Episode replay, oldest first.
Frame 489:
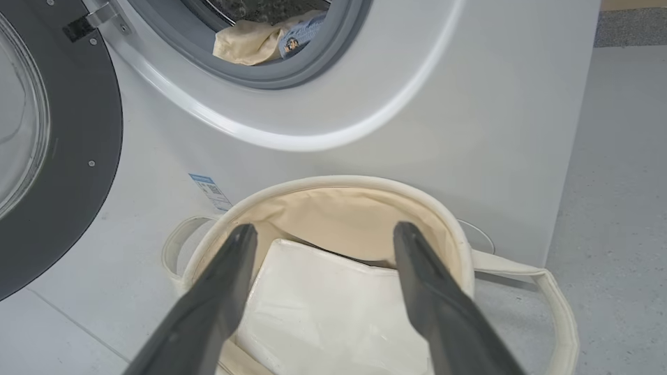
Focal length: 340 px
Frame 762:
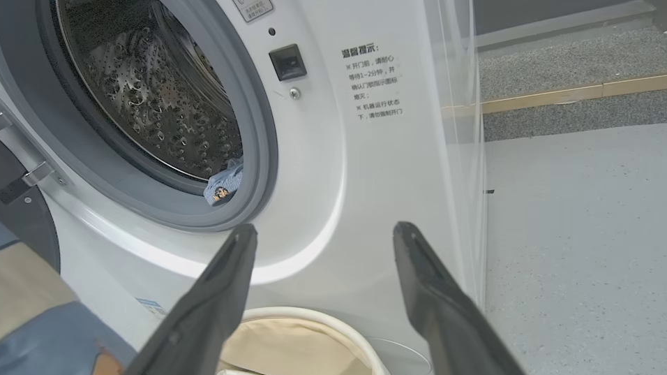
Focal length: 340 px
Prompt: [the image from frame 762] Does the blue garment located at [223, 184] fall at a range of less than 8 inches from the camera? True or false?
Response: false

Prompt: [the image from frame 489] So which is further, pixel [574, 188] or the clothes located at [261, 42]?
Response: pixel [574, 188]

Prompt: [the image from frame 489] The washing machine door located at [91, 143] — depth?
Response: 17.2 inches

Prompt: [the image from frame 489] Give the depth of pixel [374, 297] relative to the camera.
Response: 17.3 inches

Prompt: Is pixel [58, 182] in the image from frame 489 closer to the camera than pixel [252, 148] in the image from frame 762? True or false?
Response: false

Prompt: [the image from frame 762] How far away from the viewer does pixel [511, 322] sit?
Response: 21.2 inches

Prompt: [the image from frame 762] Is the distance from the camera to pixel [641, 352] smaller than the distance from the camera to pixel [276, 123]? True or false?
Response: false

